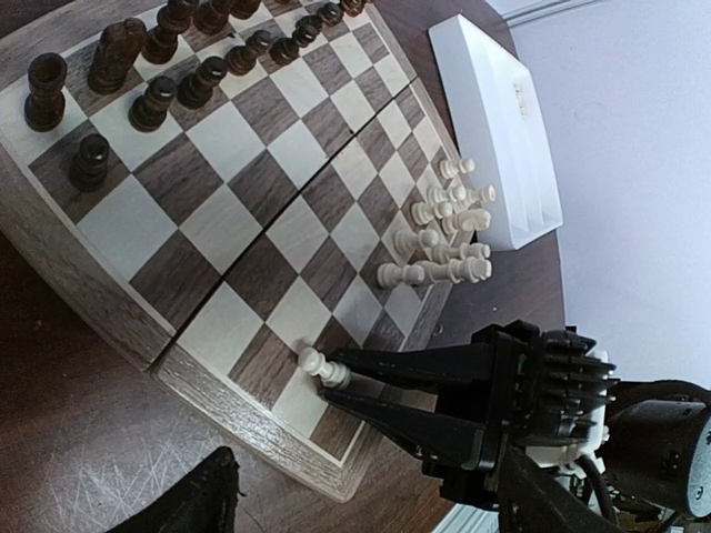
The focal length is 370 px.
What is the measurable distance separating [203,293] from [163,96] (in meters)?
0.08

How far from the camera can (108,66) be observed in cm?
9.8

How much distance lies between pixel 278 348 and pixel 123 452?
91mm

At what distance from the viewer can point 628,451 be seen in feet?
0.47

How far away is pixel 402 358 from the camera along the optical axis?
17.9cm

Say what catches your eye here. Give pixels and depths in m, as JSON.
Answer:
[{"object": "dark figures", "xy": [167, 56], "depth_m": 0.127}]

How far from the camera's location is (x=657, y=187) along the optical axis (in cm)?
56.4

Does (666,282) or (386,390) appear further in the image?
(666,282)

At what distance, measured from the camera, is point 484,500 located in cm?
15.5

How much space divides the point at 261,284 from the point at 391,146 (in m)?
0.14

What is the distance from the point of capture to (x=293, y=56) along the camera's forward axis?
6.92 inches

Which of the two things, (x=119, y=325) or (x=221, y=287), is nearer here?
(x=119, y=325)

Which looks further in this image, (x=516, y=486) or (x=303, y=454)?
(x=303, y=454)

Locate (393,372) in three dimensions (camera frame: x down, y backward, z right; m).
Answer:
(0.047, -0.180, 0.014)

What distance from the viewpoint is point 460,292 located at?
35.5 cm

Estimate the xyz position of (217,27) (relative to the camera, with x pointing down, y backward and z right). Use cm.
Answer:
(-12.1, -14.4, -7.2)

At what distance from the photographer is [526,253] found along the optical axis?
518 mm

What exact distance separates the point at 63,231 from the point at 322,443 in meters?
0.16
